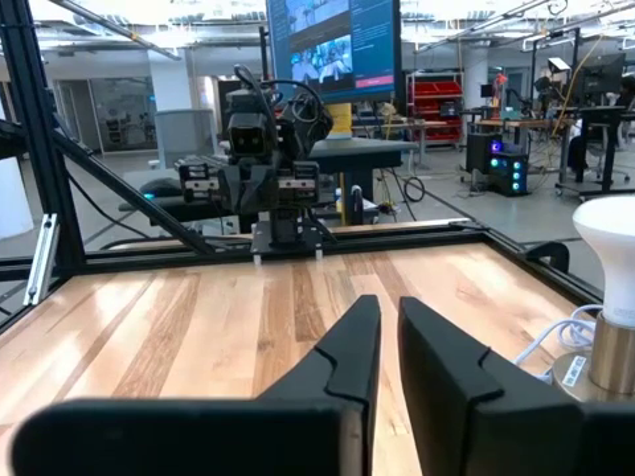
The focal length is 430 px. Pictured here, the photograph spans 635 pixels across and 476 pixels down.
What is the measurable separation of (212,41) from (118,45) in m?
1.056

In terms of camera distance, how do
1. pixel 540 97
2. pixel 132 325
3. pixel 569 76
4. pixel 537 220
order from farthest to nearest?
pixel 540 97 → pixel 569 76 → pixel 537 220 → pixel 132 325

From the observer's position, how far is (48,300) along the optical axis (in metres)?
0.652

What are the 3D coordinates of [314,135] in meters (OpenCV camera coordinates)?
(-0.005, -0.207, 0.872)

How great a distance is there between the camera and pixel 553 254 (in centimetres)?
64.5

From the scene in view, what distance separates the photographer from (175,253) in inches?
31.24

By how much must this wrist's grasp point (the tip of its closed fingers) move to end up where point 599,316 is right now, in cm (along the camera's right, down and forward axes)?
(22.0, 4.8, 23.6)

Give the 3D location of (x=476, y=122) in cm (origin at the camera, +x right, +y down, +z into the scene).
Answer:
(196.1, -142.3, 513.8)

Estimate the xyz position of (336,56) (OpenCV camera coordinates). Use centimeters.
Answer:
(5.4, -49.2, 116.0)

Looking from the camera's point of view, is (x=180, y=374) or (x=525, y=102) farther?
(x=525, y=102)

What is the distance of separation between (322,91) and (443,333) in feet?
4.154

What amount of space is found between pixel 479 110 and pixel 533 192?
124.9cm

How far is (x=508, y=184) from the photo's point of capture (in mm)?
4943

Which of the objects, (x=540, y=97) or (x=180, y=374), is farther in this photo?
(x=540, y=97)

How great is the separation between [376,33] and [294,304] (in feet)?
2.354

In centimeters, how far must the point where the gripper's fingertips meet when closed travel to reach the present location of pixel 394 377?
33.4

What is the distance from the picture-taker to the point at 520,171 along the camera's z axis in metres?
4.841

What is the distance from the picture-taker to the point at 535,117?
5.021 metres

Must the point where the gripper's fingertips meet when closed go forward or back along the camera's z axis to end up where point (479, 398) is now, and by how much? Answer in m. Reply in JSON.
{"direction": "back", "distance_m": 0.050}

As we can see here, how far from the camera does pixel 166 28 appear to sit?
513.7cm

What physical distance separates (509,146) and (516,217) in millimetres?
1357

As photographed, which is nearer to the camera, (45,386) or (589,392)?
(589,392)

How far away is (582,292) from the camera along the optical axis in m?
0.530

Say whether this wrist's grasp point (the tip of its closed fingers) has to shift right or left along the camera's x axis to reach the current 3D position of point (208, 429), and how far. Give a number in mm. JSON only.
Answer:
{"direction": "left", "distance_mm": 27}

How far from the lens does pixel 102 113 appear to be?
17.250ft

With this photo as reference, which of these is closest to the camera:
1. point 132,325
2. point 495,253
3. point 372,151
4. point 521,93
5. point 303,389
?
point 303,389

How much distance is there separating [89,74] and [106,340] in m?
5.606
